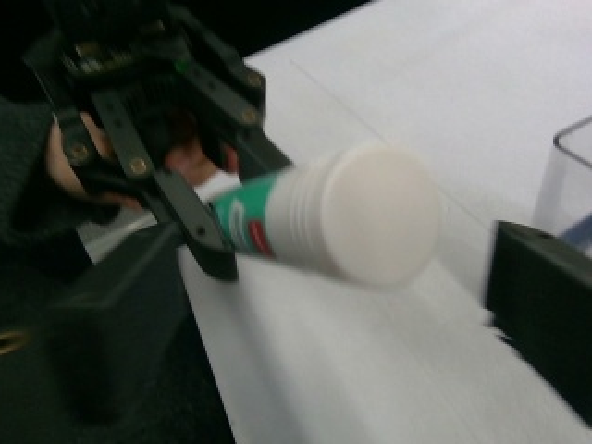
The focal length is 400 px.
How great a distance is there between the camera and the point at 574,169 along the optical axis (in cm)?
16.2

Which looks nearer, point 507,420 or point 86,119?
point 86,119

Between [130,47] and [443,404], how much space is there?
0.744ft

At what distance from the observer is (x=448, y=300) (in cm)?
24.1

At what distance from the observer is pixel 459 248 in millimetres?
262

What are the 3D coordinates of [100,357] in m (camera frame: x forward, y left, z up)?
(0.062, 0.030, -0.021)

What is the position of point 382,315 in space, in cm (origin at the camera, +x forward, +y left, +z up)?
(24.5, -5.3, -5.7)

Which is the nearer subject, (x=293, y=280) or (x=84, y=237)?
(x=293, y=280)

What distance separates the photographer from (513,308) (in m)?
0.081

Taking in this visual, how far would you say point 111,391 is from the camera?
64 mm

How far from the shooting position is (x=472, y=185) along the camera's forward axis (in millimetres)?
293

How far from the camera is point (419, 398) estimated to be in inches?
8.28

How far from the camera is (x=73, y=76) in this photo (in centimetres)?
16.1

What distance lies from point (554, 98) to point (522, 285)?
0.326 meters

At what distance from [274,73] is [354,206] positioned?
425 mm

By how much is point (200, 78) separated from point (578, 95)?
12.53 inches

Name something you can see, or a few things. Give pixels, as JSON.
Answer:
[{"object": "white cap", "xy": [374, 213]}]

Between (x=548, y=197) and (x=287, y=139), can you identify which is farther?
(x=287, y=139)
